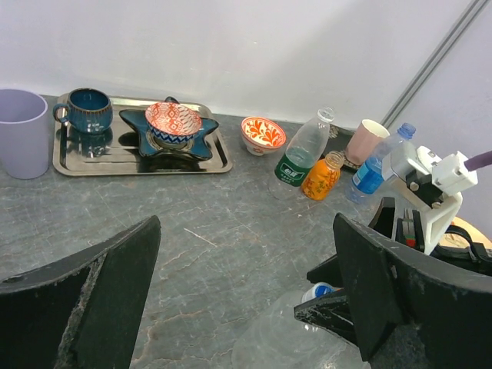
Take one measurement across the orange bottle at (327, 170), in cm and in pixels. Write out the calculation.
Physical size ≈ 11.9 cm
Edges: (308, 196), (340, 154)
Apparent size = √((340 − 308)² + (196 − 154)²) = 53 px
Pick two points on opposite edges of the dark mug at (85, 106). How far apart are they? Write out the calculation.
Physical size ≈ 9.1 cm
Edges: (76, 129), (93, 89)
Apparent size = √((93 − 76)² + (129 − 89)²) = 43 px
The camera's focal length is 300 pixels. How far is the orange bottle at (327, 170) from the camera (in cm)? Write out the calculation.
Distance from the camera = focal length × physical size ÷ apparent size = 300 × 11.9 ÷ 53 = 67.4 cm
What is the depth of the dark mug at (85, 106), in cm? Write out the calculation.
Distance from the camera = focal length × physical size ÷ apparent size = 300 × 9.1 ÷ 43 = 63.5 cm
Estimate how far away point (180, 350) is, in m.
0.402
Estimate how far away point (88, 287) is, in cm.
8.3
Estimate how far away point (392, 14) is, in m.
0.793
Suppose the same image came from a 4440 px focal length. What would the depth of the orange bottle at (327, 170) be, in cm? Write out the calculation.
Distance from the camera = focal length × physical size ÷ apparent size = 4440 × 11.9 ÷ 53 = 996.9 cm
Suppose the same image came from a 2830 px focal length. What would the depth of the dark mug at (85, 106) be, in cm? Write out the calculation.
Distance from the camera = focal length × physical size ÷ apparent size = 2830 × 9.1 ÷ 43 = 598.9 cm
